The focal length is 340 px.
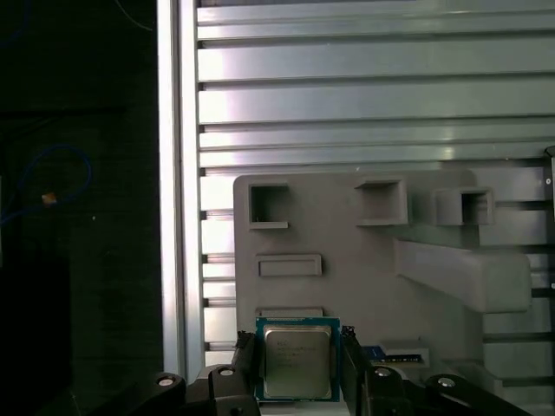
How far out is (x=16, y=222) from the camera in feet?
3.832

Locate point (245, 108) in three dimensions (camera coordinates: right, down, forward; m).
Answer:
(-0.030, -0.095, 0.317)

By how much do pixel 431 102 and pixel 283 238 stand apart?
185 millimetres

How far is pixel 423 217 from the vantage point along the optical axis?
0.999 feet

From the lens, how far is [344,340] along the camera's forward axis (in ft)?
0.467

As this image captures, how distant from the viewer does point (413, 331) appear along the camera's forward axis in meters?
0.302

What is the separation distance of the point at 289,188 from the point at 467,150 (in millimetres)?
168

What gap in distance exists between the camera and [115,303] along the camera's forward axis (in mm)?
1158

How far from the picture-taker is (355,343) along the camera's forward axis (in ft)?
0.463

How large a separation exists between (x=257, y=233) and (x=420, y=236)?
5.72 inches

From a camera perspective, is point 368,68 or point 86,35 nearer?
point 368,68

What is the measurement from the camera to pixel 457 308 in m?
0.302

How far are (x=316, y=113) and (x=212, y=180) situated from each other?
11.5 centimetres

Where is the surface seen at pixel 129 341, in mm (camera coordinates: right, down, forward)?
(-502, 437, 1153)

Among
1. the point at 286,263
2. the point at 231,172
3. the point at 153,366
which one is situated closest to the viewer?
the point at 286,263

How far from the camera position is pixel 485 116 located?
31.3cm

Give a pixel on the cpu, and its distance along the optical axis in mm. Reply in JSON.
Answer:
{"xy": [296, 362], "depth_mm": 147}

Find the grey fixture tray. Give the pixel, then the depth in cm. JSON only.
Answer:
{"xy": [347, 224], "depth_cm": 30.5}
